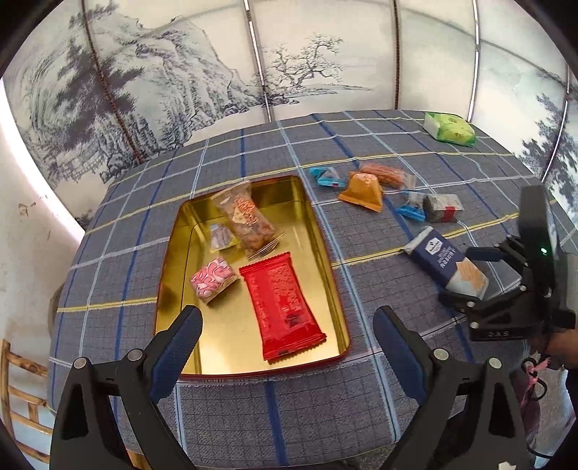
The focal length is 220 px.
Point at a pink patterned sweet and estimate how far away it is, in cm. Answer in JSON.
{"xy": [215, 278], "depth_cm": 23.1}
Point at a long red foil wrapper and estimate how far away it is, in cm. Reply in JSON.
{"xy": [282, 307], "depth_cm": 21.3}
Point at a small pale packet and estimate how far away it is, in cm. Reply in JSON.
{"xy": [220, 237], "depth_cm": 27.5}
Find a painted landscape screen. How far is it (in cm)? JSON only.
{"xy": [181, 72], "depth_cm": 46.5}
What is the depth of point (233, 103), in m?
0.603
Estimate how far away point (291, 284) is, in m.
0.229
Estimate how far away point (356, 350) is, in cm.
19.0
